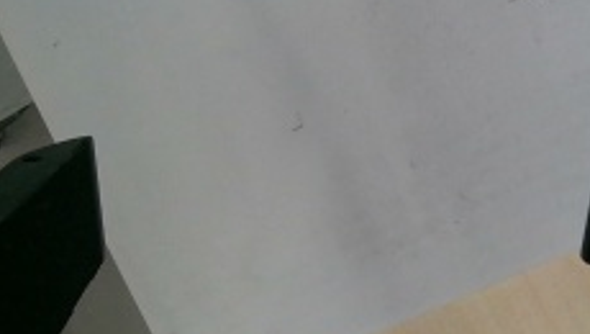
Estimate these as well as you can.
[request] distance the surface at (103, 16) and the surface at (368, 260)
I need it in centimeters. A rough figure will do. Use a full sentence.
[reply] A string stretched from the surface at (103, 16) to the surface at (368, 260) would measure 16 cm.
[request] Estimate the distance from the camera to the surface at (368, 260). I need it in centimeters. A rough figure will do. Use a full sentence.
[reply] In camera coordinates, the surface at (368, 260) has a depth of 26 cm.
[request] The surface at (457, 276) is how far from the camera, in centimeters? A rough figure will do. Use a full sentence.
[reply] From where the picture was taken, the surface at (457, 276) is about 26 cm away.
[request] Estimate the camera's range to the surface at (257, 155). I need it in centimeters. A rough figure will do. Use a full sentence.
[reply] The surface at (257, 155) is at a depth of 24 cm.
[request] What's the camera's distance to the surface at (478, 237), in centimeters? A rough figure will do. Use a full sentence.
[reply] Judging by eye, the surface at (478, 237) is 25 cm from the camera.
[request] distance from camera to the surface at (286, 106), in centimeters? A rough figure will do. Use a full sentence.
[reply] The camera is separated from the surface at (286, 106) by 24 cm.
